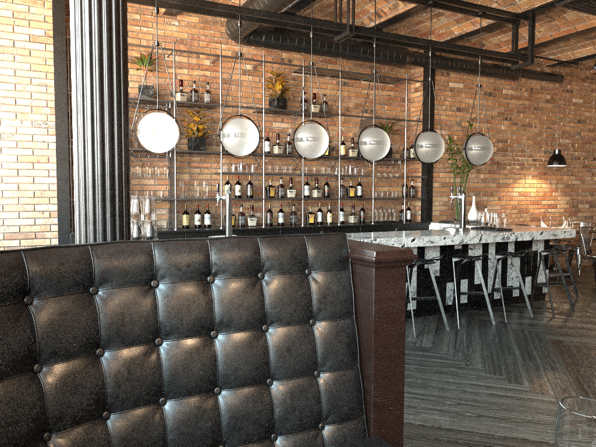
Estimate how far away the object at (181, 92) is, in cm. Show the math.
Edges: (181, 79), (181, 102)
Real size ~ 27.9 cm
Apparent size = 102 - 79 = 23 px
Focal length ~ 520 px
Depth = focal length * real size / apparent size = 520 * 27.9 / 23 = 630.8 cm
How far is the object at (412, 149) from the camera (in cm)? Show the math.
Edges: (413, 141), (413, 158)
Real size ~ 26.0 cm
Apparent size = 158 - 141 = 17 px
Depth = focal length * real size / apparent size = 520 * 26.0 / 17 = 795.3 cm
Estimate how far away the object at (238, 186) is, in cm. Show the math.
Edges: (237, 175), (238, 198)
Real size ~ 29.3 cm
Apparent size = sqrt((238 - 237)**2 + (198 - 175)**2) = 23 px
Depth = focal length * real size / apparent size = 520 * 29.3 / 23 = 662.4 cm
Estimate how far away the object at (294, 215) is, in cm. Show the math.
Edges: (293, 204), (293, 226)
Real size ~ 28.9 cm
Apparent size = 226 - 204 = 22 px
Depth = focal length * real size / apparent size = 520 * 28.9 / 22 = 683.1 cm
